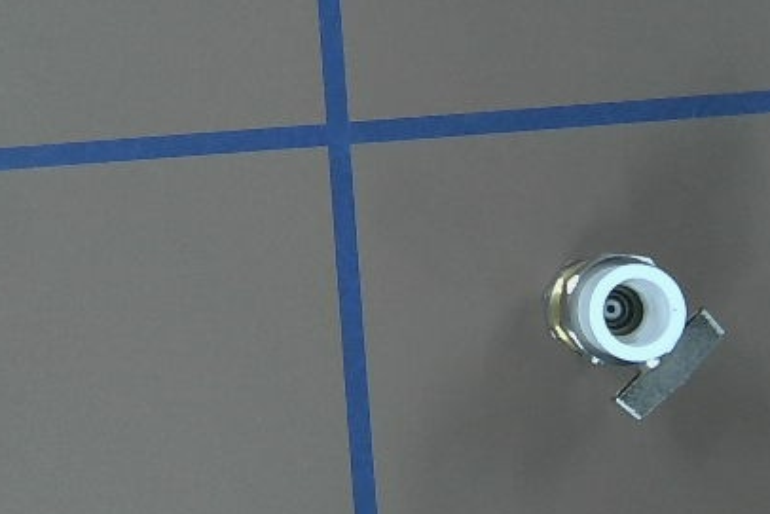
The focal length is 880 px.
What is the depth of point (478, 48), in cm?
39.7
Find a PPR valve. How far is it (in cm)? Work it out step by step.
Position in the image: (617, 310)
Opposite edges: (588, 359), (672, 277)
Span in the image = sqrt((672 - 588)^2 + (359 - 277)^2) = 117 px
Actual span: about 4.2 cm
Depth = focal length * actual span / span in the image = 880 * 4.2 / 117 = 31.6 cm
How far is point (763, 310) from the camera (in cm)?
39.4
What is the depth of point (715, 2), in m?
0.40
